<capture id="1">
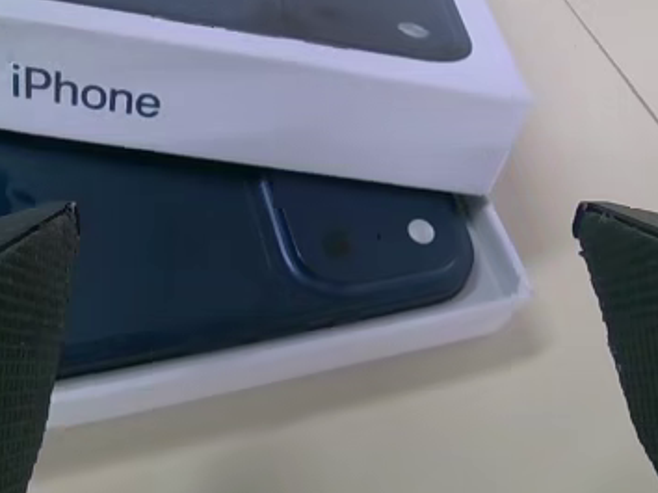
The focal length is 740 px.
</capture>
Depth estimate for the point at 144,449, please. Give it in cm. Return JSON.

{"answer_cm": 13.5}

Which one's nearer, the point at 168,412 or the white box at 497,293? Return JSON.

{"answer": "point at 168,412"}

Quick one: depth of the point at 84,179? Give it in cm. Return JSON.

{"answer_cm": 14.8}

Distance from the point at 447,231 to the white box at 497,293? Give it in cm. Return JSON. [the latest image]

{"answer_cm": 1.8}

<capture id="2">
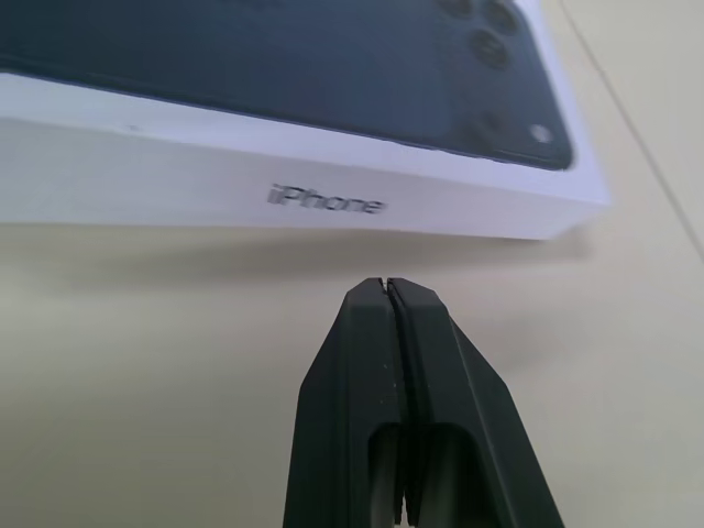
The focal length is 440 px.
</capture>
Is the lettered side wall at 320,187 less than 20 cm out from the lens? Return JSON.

{"answer": true}

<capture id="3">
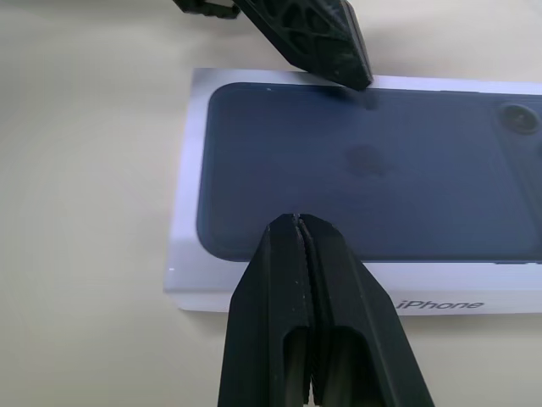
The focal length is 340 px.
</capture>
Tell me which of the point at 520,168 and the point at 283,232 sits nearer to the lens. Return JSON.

{"answer": "point at 283,232"}

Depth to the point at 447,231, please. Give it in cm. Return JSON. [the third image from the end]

{"answer_cm": 16.5}

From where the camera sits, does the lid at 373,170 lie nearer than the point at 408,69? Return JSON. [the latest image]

{"answer": true}

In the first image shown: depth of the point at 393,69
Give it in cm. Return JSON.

{"answer_cm": 14.5}

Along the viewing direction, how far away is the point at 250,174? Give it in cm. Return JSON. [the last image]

{"answer_cm": 10.7}

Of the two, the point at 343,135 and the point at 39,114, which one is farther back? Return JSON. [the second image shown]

{"answer": "point at 343,135"}

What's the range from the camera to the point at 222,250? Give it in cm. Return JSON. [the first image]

{"answer_cm": 14.8}

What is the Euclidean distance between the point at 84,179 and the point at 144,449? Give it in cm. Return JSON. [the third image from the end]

{"answer_cm": 5.5}

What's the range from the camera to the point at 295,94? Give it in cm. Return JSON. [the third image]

{"answer_cm": 12.3}

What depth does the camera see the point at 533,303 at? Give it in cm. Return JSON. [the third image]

{"answer_cm": 9.9}

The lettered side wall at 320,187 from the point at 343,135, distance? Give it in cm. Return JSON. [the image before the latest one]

{"answer_cm": 1.2}

